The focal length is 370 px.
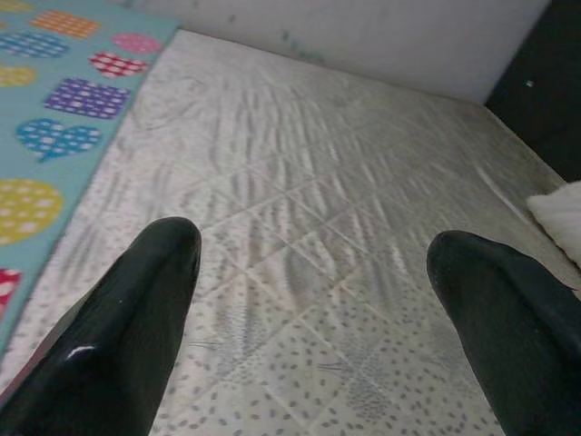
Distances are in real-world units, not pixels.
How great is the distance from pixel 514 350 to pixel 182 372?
40.6 cm

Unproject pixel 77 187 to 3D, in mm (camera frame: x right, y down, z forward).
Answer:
(-338, -48, 575)

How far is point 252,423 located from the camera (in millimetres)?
389

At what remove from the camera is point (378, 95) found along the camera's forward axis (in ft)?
4.119

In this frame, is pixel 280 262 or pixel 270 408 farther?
pixel 280 262

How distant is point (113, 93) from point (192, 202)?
1.260 ft

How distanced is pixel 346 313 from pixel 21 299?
405 millimetres

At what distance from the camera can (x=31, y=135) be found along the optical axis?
2.083ft

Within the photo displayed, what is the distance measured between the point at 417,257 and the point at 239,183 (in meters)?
0.352

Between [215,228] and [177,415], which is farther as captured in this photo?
[215,228]

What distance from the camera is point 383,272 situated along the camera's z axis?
0.612m

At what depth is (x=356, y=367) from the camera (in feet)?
1.539

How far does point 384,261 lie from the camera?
0.636 meters

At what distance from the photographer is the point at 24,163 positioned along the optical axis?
0.584 m

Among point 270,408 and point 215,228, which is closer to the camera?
point 270,408

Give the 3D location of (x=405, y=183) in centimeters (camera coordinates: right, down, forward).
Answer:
(26.1, -8.0, 85.6)

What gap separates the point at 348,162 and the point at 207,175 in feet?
1.114

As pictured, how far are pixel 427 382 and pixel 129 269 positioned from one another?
0.501 metres

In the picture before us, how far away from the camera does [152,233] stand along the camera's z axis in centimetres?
8.8

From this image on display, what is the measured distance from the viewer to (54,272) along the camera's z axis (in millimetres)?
459

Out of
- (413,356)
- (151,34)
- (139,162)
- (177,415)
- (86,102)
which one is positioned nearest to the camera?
(177,415)

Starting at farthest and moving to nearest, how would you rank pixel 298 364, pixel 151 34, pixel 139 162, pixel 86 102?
1. pixel 151 34
2. pixel 86 102
3. pixel 139 162
4. pixel 298 364

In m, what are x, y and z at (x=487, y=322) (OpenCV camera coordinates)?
(0.041, 0.022, 0.077)
